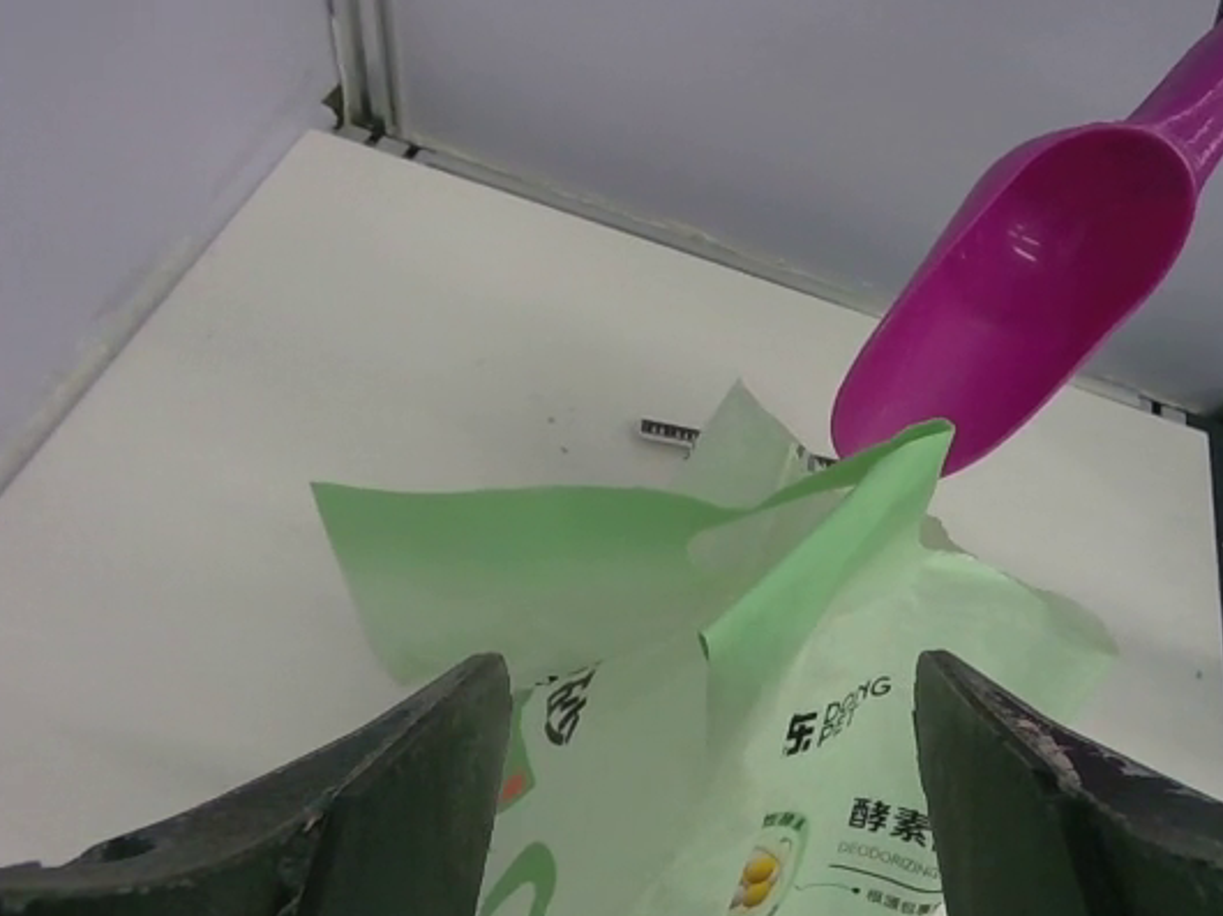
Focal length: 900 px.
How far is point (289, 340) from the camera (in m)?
0.539
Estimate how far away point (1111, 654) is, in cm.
25.6
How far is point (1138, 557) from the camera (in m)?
0.603
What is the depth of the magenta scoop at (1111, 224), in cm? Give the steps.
Real size ≈ 5.4 cm
Edges: (1019, 147), (1166, 271)
Size in pixels = √((1166 − 1019)² + (271 − 147)²) = 192 px
Distance from the camera = focal length × real size / size in pixels = 900 × 5.4 / 192 = 25.3 cm
